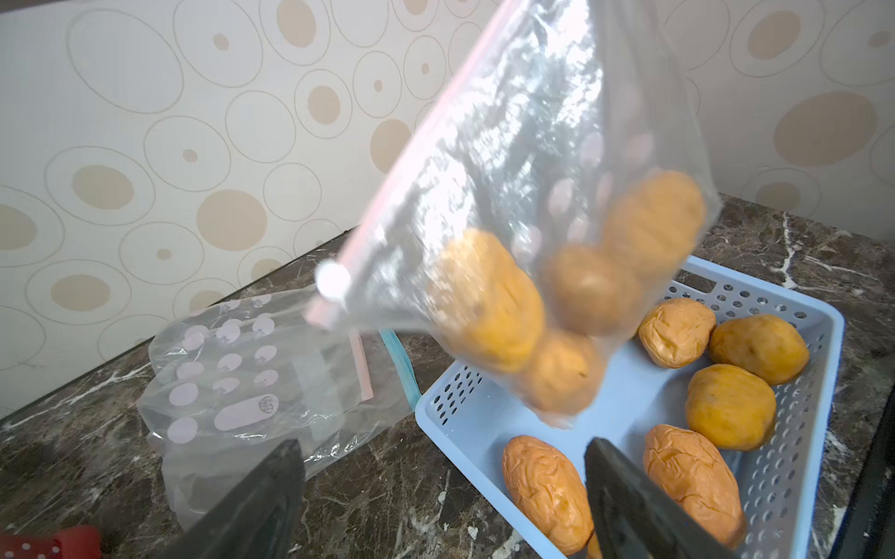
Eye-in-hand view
Relative to the jaws, the side-to-side position of the light blue perforated basket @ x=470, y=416 is 3.0 centimeters right.
The camera is separated from the light blue perforated basket by 35.8 centimeters.
